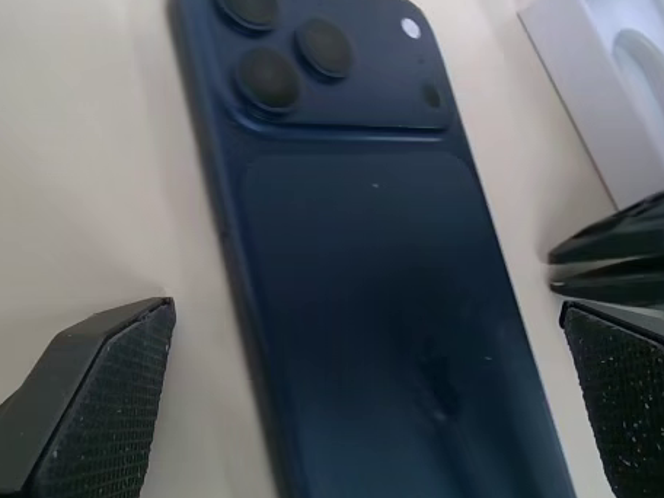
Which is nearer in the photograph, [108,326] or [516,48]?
[108,326]

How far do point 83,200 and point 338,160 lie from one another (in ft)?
0.17

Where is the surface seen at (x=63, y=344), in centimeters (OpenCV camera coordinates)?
(-3.5, 1.3, 7.4)

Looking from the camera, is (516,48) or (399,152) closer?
(399,152)

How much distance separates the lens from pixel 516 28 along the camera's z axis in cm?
21.0

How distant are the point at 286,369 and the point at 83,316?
36 millimetres

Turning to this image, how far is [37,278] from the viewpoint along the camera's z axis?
91mm

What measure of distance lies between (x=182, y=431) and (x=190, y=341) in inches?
0.61

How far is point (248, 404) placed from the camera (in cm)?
10.3

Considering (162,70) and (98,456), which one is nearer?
(98,456)

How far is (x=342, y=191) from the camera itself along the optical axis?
12.4 centimetres

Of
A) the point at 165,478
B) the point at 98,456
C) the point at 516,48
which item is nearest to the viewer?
the point at 98,456

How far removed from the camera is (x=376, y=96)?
13.8 centimetres

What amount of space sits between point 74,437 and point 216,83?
0.07m

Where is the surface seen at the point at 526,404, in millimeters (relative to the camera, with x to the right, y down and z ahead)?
(46, 37, 136)

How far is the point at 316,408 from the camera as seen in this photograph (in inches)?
4.06

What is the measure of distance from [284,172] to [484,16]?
0.12m

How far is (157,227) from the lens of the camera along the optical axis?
0.340ft

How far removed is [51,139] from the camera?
0.10m

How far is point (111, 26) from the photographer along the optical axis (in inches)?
4.33

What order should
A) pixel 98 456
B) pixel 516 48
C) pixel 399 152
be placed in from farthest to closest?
1. pixel 516 48
2. pixel 399 152
3. pixel 98 456

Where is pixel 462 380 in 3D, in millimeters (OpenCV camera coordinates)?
(29, 29, 126)

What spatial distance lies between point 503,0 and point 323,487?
18.3cm
